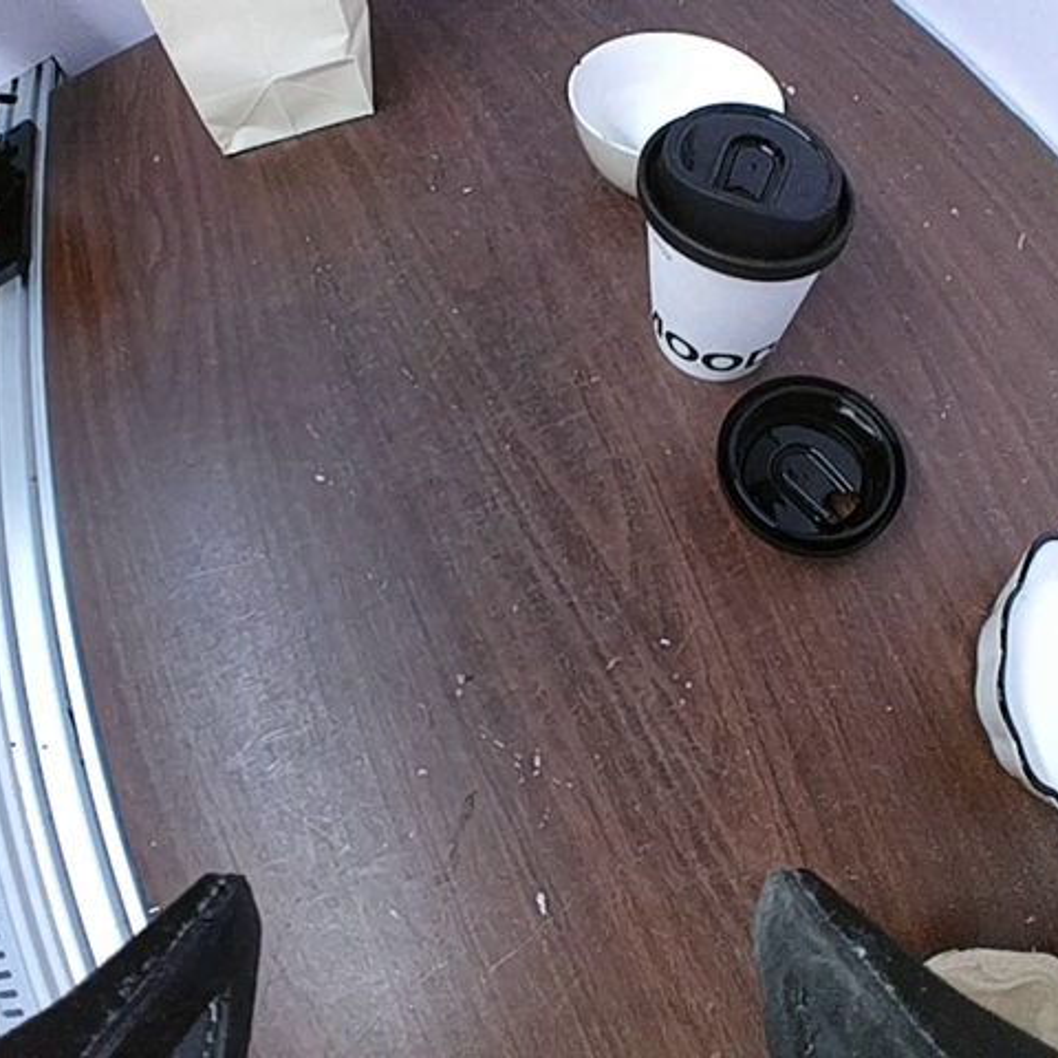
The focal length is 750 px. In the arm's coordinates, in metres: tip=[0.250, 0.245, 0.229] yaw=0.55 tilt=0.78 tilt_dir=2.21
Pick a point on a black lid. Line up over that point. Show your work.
Black lid: pixel (814, 472)
Going straight down, the gripper lands at: (552, 839)
Gap right in the image ≈ 0.128 m
Gap up in the image ≈ 0.156 m
Image right, in the arm's axes = (cos(yaw), sin(yaw)) = (cos(0.55), sin(0.55)) = (0.853, 0.523)
Image up, in the arm's axes = (-sin(yaw), cos(yaw)) = (-0.523, 0.853)
Move = gap right · image right + gap up · image up = 0.128 · (0.853, 0.523) + 0.156 · (-0.523, 0.853) = (0.028, 0.200) m
Target = tip + move = (0.250, 0.245) + (0.028, 0.200) = (0.278, 0.445) m
Length of the move = √(0.028² + 0.200²) = 0.202 m
Lined up before moving (within 0.02 m)? 0.202 ≥ 0.02, so no
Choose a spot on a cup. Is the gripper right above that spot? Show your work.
Cup: pixel (743, 197)
Going straight down, the gripper lands at: (552, 839)
Gap right in the image ≈ 0.083 m
Gap up in the image ≈ 0.217 m
Image right, in the arm's axes = (cos(yaw), sin(yaw)) = (cos(0.55), sin(0.55)) = (0.853, 0.523)
Image up, in the arm's axes = (-sin(yaw), cos(yaw)) = (-0.523, 0.853)
Move = gap right · image right + gap up · image up = 0.083 · (0.853, 0.523) + 0.217 · (-0.523, 0.853) = (-0.043, 0.229) m
Target = tip + move = (0.250, 0.245) + (-0.043, 0.229) = (0.207, 0.474) m
Length of the move = √((-0.043)² + 0.229²) = 0.233 m
Lined up (within 0.02 m)? 0.233 ≥ 0.02, so no
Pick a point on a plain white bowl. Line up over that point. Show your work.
Plain white bowl: pixel (638, 82)
Going straight down, the gripper lands at: (552, 839)
Gap right in the image ≈ 0.069 m
Gap up in the image ≈ 0.394 m
Image right, in the arm's axes = (cos(yaw), sin(yaw)) = (cos(0.55), sin(0.55)) = (0.853, 0.523)
Image up, in the arm's axes = (-sin(yaw), cos(yaw)) = (-0.523, 0.853)
Move = gap right · image right + gap up · image up = 0.069 · (0.853, 0.523) + 0.394 · (-0.523, 0.853) = (-0.147, 0.372) m
Target = tip + move = (0.250, 0.245) + (-0.147, 0.372) = (0.103, 0.617) m
Length of the move = √((-0.147)² + 0.372²) = 0.400 m
Lined up before moving (within 0.02 m)? 0.400 ≥ 0.02, so no
